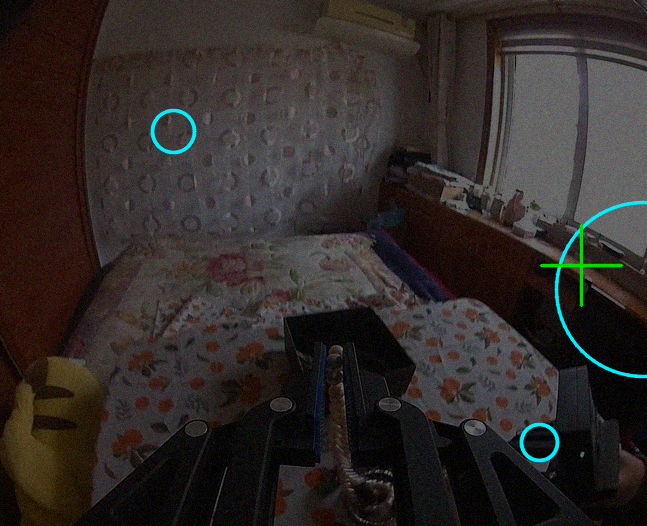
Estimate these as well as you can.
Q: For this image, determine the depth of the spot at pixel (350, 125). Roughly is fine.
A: 201 centimeters
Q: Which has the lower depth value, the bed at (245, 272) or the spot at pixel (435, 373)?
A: the spot at pixel (435, 373)
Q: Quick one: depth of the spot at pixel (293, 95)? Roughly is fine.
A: 179 centimeters
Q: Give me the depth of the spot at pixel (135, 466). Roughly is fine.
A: 17 centimeters
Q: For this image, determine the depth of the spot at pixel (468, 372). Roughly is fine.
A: 34 centimeters
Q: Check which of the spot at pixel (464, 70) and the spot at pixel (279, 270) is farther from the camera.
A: the spot at pixel (464, 70)
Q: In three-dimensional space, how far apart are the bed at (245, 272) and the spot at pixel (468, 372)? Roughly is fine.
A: 96 centimeters
